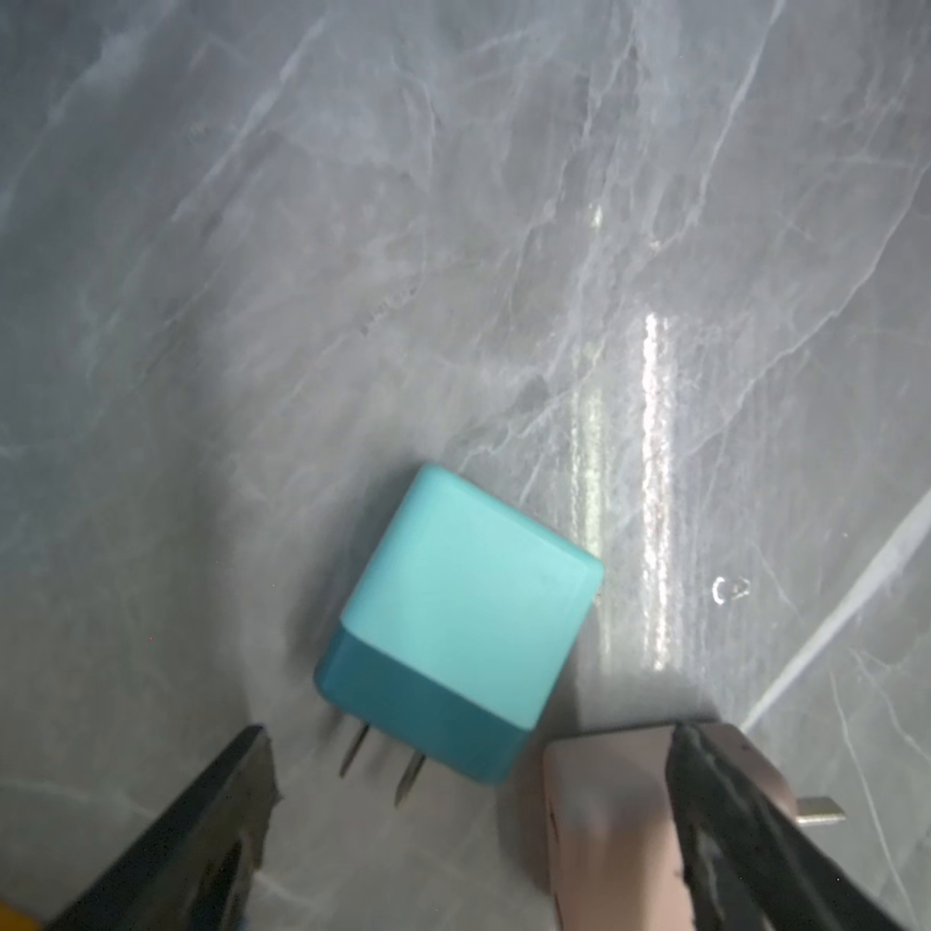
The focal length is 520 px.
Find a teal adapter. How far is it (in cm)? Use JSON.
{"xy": [461, 622], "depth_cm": 9.6}
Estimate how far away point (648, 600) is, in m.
0.122
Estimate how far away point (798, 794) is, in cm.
12.6
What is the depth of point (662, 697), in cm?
12.3
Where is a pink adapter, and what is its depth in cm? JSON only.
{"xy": [607, 815], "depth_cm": 9.9}
